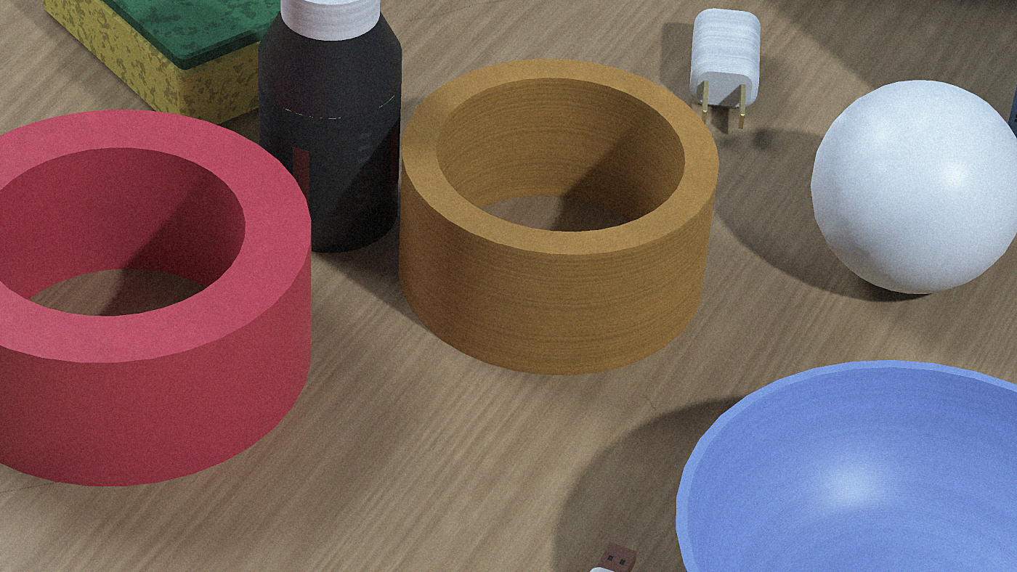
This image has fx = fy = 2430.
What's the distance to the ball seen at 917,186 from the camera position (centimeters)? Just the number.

72.7

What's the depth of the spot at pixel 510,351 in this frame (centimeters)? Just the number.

73.1

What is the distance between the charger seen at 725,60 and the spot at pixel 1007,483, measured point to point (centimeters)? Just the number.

20.8

